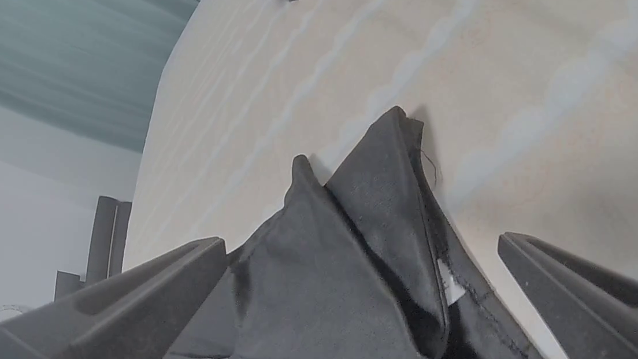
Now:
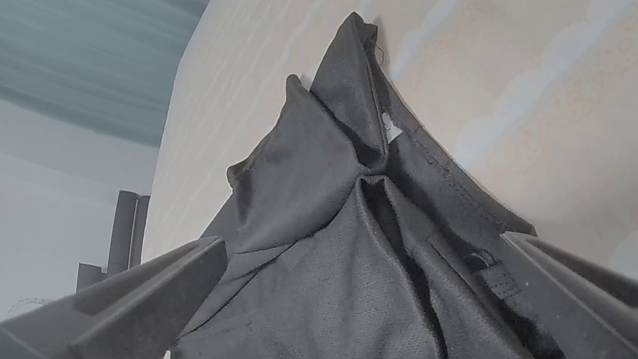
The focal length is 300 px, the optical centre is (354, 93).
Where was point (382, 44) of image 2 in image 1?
[431, 151]
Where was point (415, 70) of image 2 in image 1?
[484, 210]
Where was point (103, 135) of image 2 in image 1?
[84, 138]
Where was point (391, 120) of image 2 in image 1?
[450, 273]
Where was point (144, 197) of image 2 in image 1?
[125, 204]
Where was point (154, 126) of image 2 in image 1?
[136, 132]
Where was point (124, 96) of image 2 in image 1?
[106, 99]
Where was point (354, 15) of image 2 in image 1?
[396, 111]
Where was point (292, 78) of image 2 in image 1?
[300, 160]
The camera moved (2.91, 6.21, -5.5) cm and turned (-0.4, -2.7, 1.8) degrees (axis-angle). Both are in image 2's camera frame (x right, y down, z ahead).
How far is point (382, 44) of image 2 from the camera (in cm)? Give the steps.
In image 1: (431, 151)
Lens distortion: small
With the camera's turn undone = (431, 151) rotated by (0.4, 2.7, -1.8) degrees = (448, 147)
Parallax in y = 147 - 44 = 103 px
Pixels from centre = 147 - 93 = 54 px
Depth = (focal length × move down - pixels from centre × move ahead) / parallax = (300 × 6.21 - 54 × (-5.5)) / 103 = (1863 - (-297)) / 103 = 2160 / 103 = 21.0 cm
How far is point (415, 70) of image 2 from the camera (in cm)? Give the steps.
In image 1: (484, 210)
Lens distortion: too large to triangulate
Depth ≈ 17.4 cm
